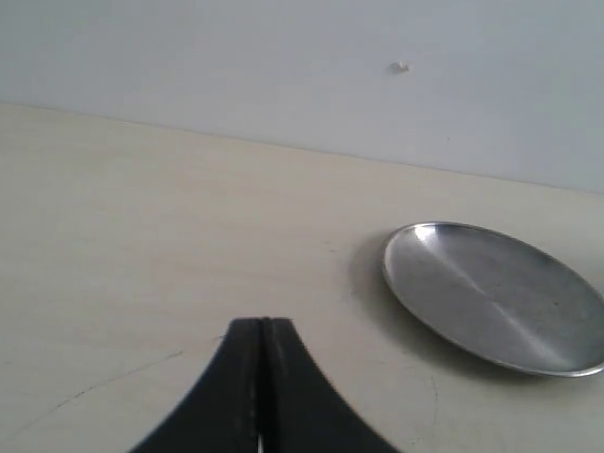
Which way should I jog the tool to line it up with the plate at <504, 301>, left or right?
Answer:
Right!
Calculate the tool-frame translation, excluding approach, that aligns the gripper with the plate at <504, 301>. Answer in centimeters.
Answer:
The gripper should go 21.9 cm to the right and 16.7 cm down.
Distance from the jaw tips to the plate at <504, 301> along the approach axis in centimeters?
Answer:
31.9 cm from the fingertips.
